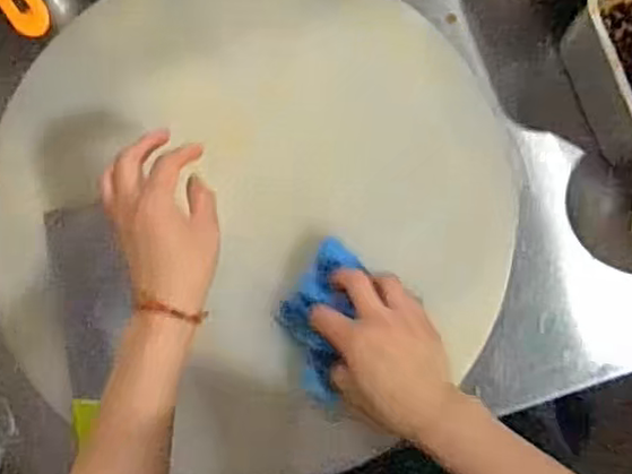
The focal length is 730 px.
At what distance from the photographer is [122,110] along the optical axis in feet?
2.174

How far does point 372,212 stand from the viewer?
0.655 metres

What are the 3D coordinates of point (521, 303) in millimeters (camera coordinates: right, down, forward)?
(176, 58, 652)

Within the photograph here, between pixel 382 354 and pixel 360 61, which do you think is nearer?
pixel 382 354

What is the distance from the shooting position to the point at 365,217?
0.655m

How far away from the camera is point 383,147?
65.6 centimetres

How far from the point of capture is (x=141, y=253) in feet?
1.636

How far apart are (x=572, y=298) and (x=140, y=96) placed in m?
0.422

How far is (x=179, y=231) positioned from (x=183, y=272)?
0.028m

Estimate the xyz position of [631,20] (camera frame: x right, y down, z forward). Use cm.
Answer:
(25.4, -17.5, 62.4)

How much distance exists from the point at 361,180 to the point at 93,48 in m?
0.275

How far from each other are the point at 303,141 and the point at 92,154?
0.195 meters

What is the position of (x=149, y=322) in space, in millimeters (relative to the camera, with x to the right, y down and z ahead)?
(-113, 58, 485)

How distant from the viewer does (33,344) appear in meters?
0.641

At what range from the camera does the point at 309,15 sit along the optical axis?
2.190ft

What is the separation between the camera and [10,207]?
2.100 feet

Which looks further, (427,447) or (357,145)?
(357,145)

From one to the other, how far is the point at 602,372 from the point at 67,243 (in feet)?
1.570

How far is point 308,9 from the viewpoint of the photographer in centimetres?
66.8

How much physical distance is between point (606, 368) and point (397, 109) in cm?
28.2

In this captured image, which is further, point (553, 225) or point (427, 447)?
point (553, 225)
